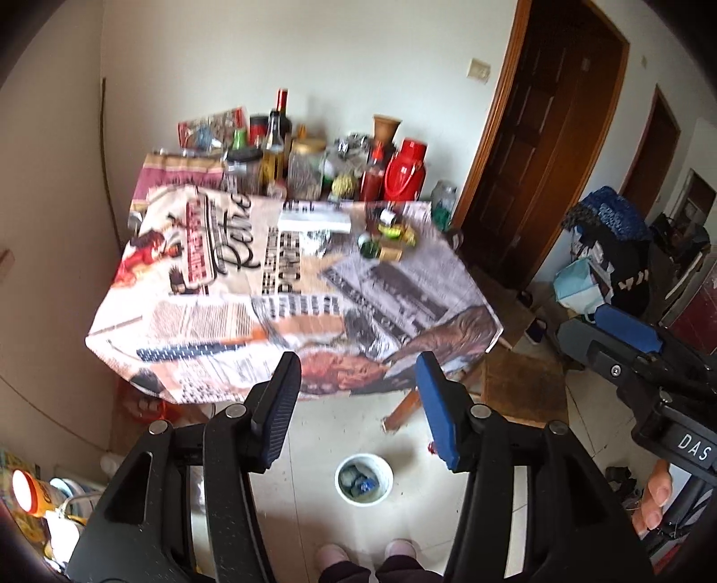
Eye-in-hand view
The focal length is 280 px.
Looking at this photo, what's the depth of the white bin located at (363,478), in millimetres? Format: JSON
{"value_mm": 813}

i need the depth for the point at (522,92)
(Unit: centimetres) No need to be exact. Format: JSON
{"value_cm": 126}

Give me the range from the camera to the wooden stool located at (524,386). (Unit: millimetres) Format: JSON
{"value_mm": 705}

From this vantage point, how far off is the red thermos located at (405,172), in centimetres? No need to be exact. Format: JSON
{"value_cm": 66}

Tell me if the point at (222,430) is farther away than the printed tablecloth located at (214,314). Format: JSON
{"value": false}

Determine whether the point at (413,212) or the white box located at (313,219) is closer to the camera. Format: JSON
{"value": "white box located at (313,219)"}

